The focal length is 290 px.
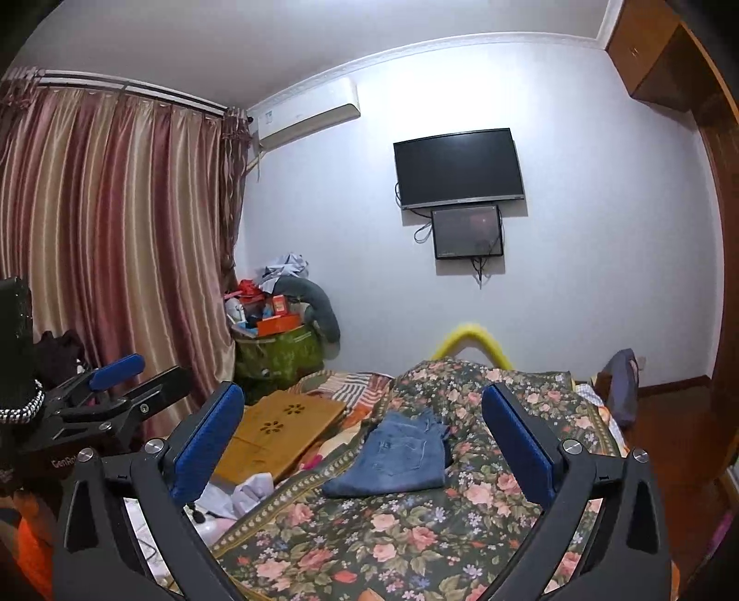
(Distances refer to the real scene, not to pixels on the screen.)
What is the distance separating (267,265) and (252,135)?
1196 millimetres

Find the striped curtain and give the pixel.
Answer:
(115,230)

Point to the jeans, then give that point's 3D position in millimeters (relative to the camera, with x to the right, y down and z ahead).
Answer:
(397, 458), at (79, 332, 564)

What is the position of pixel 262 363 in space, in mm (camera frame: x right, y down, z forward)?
(-653, 362, 1763)

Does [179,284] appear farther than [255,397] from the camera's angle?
No

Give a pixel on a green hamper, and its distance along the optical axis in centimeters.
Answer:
(277, 356), 170.1 centimeters

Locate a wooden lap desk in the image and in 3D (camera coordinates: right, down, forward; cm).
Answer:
(281, 430), at (-26.6, 40.4, 85.6)

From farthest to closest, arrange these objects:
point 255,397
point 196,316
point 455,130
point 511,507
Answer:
point 255,397, point 196,316, point 455,130, point 511,507

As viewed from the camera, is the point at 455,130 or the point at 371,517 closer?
the point at 371,517

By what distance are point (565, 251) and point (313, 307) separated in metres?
1.630

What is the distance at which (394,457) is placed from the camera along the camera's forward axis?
0.570 m

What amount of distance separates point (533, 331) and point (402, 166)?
4.169 ft

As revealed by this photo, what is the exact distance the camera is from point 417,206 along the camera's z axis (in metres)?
1.587

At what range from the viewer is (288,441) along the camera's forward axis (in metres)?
0.795

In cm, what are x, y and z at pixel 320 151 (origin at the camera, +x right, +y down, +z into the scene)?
(-30.3, -112.5, 183.4)

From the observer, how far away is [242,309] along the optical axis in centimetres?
193.9

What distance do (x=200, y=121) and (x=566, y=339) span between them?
3.007m

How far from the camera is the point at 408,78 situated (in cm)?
145.9

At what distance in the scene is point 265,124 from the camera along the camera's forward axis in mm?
1816

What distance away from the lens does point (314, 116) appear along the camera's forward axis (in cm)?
165.9

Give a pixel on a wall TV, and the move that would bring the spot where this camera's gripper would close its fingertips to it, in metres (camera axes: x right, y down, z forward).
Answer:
[457,166], offset (0.547, -0.850, 1.308)

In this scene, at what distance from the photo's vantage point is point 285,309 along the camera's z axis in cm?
175.4
